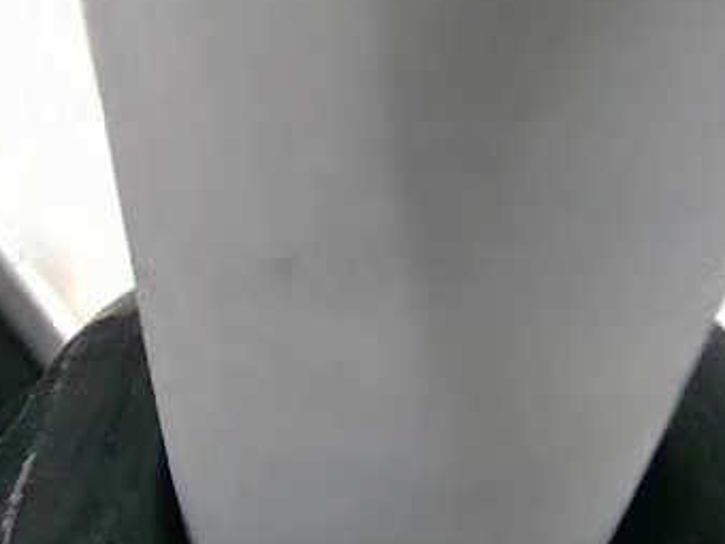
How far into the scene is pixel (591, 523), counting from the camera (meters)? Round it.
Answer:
0.06 m
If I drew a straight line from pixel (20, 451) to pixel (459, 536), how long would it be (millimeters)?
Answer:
31 mm
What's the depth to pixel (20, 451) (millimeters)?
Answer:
60 mm
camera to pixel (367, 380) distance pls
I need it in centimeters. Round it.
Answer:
5 cm
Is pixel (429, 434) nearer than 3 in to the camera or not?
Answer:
yes
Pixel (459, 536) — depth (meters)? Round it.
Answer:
0.06 m
